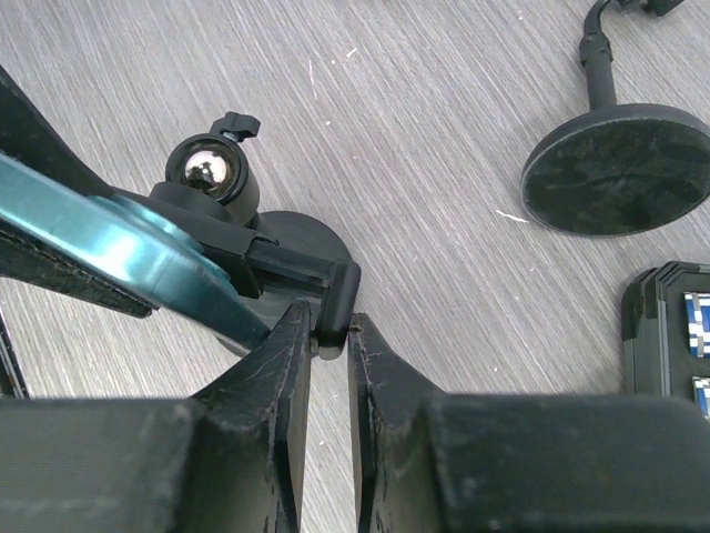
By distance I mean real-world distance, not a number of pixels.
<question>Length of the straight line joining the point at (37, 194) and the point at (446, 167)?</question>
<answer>33.8 centimetres</answer>
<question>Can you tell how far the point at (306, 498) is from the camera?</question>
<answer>32.0 centimetres from the camera.</answer>
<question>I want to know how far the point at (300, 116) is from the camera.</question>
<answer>Approximately 38.5 centimetres.</answer>
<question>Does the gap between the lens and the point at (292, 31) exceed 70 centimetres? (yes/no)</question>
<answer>No.</answer>
